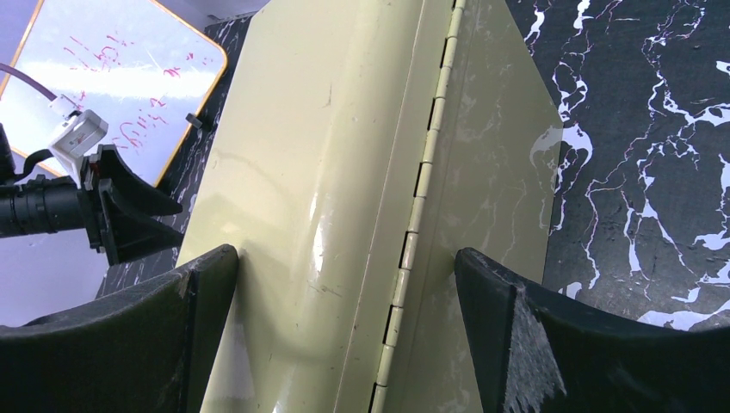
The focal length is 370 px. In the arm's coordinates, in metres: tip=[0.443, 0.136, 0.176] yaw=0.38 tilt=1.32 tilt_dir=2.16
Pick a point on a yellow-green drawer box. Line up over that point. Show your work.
Yellow-green drawer box: at (361, 128)
Spot straight below the gripper: (345, 254)
Offset right in the image ≈ 0.034 m
Offset up in the image ≈ 0.028 m
Image right, in the arm's axes = (cos(yaw), sin(yaw)) = (cos(0.38), sin(0.38)) = (0.929, 0.371)
Image up, in the arm's axes = (-sin(yaw), cos(yaw)) = (-0.371, 0.929)
Move = offset right × image right + offset up × image up = 0.034 × (0.929, 0.371) + 0.028 × (-0.371, 0.929) = (0.021, 0.039) m
New position = tip + move = (0.443, 0.136) + (0.021, 0.039) = (0.464, 0.175) m
Length of the move = √(0.021² + 0.039²) = 0.044 m
Lined up to begin with (within 0.02 m)? 0.044 ≥ 0.02, so no
